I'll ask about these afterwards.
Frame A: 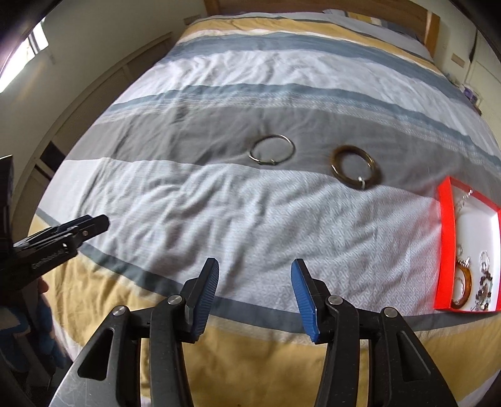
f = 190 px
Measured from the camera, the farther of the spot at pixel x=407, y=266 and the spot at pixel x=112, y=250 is the spot at pixel x=112, y=250.
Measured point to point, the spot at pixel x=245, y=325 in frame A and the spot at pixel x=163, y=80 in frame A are 0.747 m apart.
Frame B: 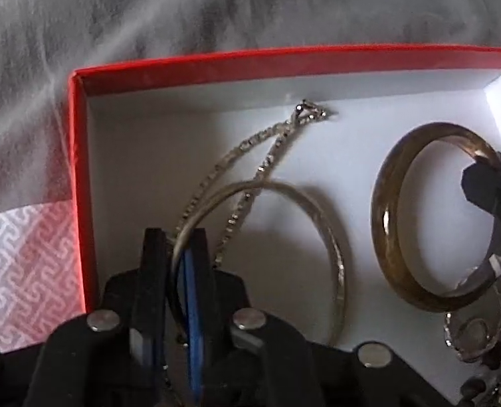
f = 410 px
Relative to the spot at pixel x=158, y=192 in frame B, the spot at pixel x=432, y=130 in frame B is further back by 0.021 m.
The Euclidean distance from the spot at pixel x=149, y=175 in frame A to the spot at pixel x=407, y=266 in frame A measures 0.411 m.
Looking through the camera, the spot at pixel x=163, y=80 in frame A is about 0.507 m away.
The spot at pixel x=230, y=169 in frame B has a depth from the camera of 0.142 m.
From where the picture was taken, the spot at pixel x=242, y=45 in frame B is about 0.156 m away.
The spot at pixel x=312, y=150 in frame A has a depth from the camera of 0.273 m.
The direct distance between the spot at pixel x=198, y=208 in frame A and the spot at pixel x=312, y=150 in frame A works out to 0.185 m.
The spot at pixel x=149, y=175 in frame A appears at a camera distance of 0.291 m.
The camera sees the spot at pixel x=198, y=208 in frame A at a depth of 0.254 m.
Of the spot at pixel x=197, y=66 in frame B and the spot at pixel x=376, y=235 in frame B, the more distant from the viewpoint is the spot at pixel x=376, y=235 in frame B.
